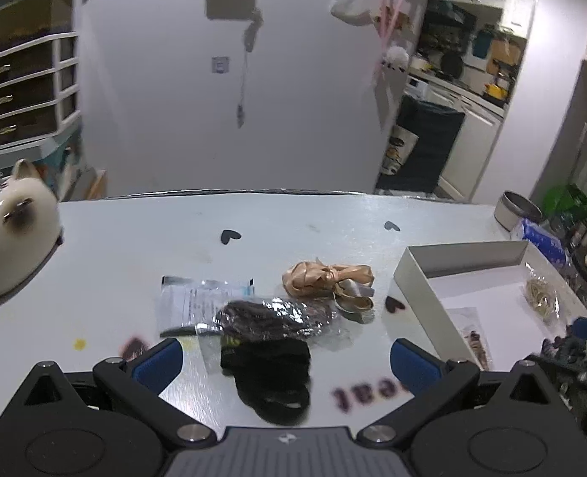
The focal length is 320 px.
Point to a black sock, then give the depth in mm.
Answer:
[273,371], 239 mm

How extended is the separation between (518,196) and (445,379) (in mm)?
750

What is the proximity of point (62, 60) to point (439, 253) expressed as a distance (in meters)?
1.014

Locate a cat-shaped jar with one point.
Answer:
(5, 230)

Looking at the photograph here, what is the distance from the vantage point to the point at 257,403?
23.5 centimetres

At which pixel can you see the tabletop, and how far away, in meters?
[140, 230], 0.398 meters

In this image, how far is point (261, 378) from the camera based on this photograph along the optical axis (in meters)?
0.235

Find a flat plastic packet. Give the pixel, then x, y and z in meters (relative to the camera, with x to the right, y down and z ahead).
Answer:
(199, 297), at (-0.099, 0.061, 0.316)

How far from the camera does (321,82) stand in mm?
994

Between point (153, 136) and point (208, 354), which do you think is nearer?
point (208, 354)

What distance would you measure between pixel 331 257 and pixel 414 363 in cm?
30.5

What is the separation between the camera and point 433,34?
2.592 meters

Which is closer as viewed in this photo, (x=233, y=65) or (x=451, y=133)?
(x=233, y=65)

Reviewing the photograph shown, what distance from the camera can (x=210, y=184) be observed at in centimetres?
113.4

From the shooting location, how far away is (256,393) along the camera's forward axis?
234mm

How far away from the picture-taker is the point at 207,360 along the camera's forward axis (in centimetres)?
26.8

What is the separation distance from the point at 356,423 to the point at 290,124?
100.9 centimetres

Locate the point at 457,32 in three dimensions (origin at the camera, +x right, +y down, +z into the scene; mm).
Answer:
(1593, -2063, 2282)

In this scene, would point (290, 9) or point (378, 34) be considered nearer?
point (290, 9)

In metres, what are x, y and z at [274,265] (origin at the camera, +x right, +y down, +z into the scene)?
(-0.023, 0.033, 0.385)

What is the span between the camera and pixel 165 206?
1.471ft
